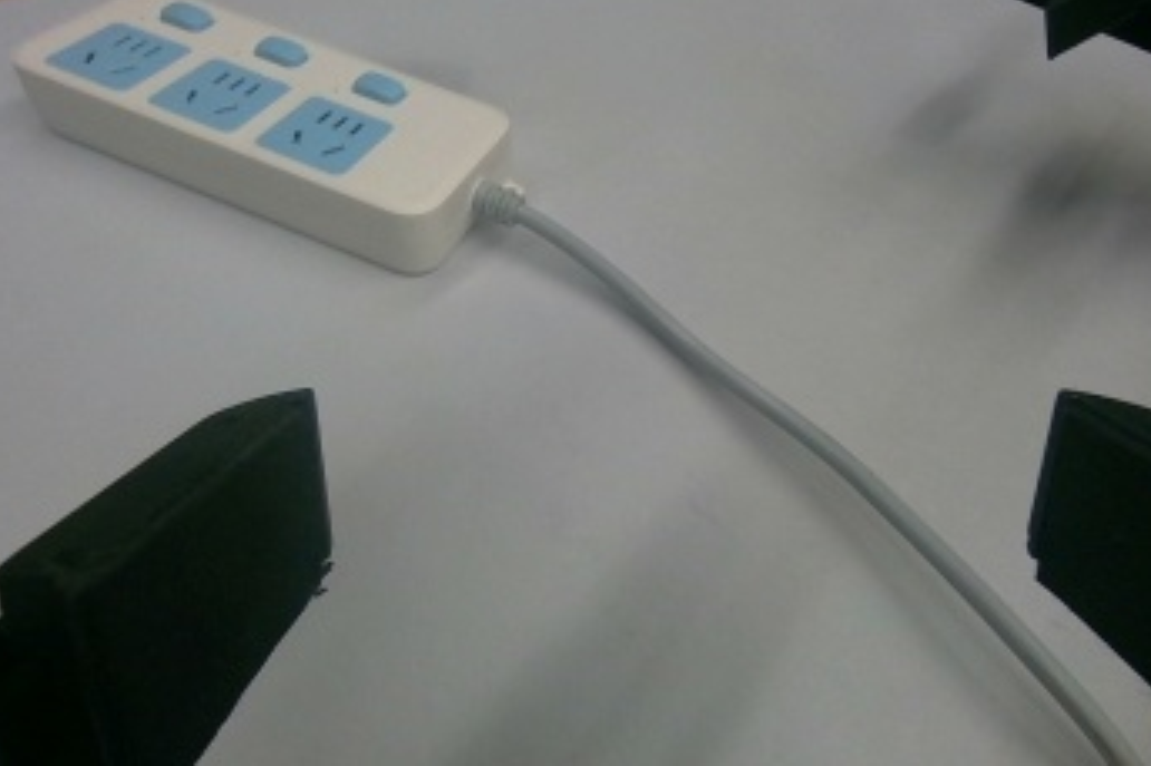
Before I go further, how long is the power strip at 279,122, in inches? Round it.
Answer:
About 7 inches, I think.
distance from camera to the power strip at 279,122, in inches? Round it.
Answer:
Around 10 inches.
